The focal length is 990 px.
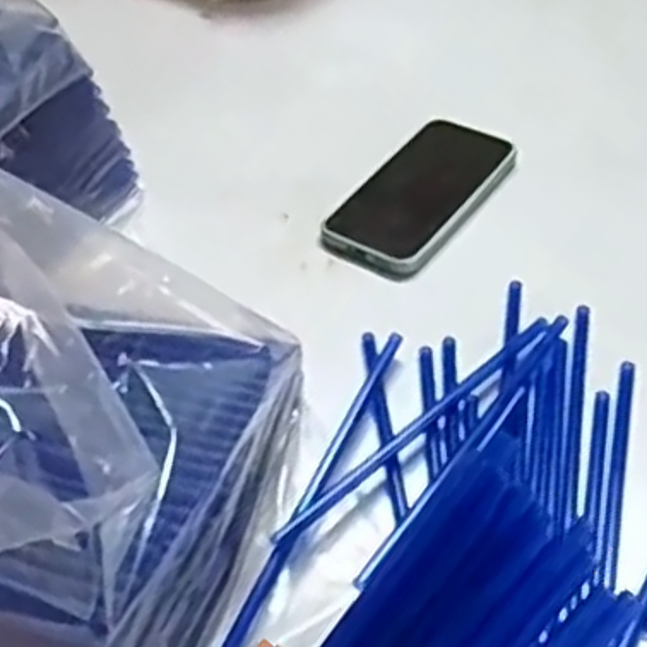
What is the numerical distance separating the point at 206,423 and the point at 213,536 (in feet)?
0.170

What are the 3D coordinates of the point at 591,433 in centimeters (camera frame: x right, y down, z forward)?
(14.7, 6.0, 56.1)

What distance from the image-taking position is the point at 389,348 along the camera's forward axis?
60.3 centimetres

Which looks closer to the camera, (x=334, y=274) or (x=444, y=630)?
(x=444, y=630)

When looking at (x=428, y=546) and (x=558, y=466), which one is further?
(x=558, y=466)

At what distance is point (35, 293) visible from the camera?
0.437 meters

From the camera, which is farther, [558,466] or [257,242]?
[257,242]

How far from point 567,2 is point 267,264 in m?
0.430

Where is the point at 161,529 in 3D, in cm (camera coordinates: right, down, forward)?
(-7.0, 8.8, 43.8)

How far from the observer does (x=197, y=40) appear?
90.6 cm

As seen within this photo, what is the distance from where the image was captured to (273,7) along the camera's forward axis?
0.940m

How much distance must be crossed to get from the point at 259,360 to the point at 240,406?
0.088ft

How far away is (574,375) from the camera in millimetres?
589

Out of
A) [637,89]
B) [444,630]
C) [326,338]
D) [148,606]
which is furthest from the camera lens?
[637,89]

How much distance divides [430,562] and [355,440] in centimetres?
23.8

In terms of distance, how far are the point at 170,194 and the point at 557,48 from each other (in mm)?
364

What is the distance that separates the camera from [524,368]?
590 mm

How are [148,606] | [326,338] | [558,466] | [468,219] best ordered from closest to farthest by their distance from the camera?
[148,606]
[558,466]
[326,338]
[468,219]

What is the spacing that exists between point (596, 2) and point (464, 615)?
28.52 inches

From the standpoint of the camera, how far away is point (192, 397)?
0.481 metres

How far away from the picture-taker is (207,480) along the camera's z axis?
470 mm

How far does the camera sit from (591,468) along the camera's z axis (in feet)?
1.787

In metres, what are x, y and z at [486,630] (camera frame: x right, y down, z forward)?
(0.052, 0.097, 0.330)
